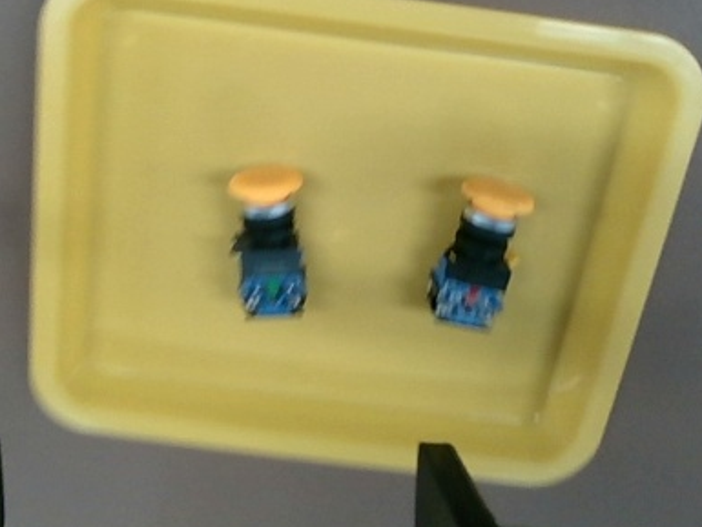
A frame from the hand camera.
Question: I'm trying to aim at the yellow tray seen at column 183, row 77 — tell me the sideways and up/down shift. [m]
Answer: 0.030 meters to the left; 0.102 meters up

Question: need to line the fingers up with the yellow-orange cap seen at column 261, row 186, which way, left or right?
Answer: right

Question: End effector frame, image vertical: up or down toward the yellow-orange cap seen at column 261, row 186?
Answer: up

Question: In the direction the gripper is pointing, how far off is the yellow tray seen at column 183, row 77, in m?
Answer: 0.232 meters

